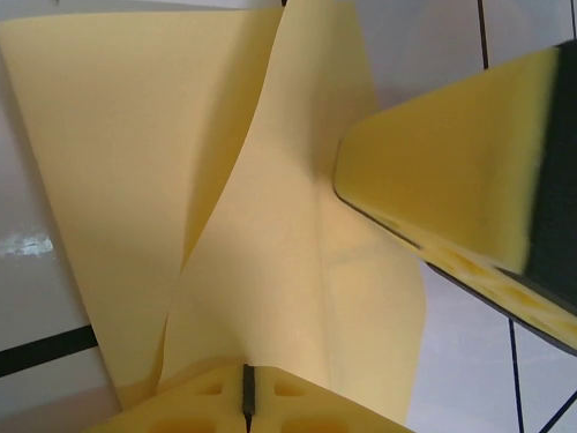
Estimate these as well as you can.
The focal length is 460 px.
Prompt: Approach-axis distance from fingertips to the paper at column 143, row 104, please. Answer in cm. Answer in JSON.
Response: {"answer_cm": 1.8}

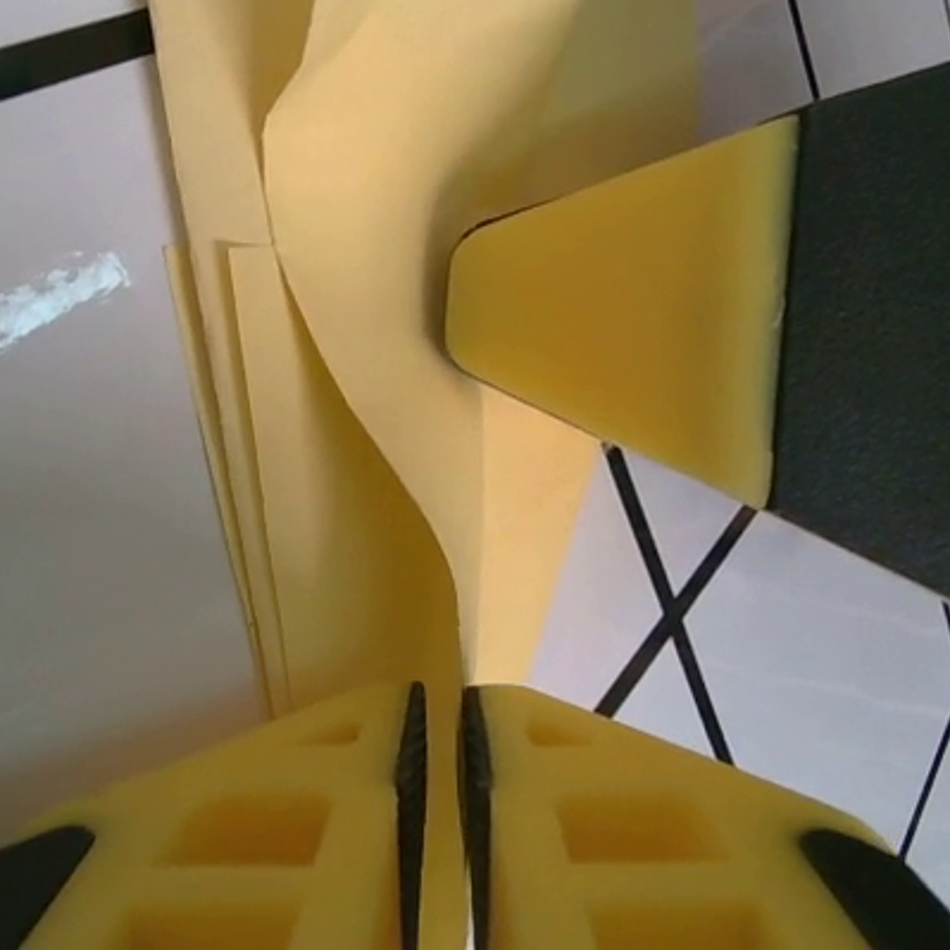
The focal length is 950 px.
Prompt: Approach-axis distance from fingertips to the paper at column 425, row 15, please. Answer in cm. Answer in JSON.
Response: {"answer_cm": 4.0}

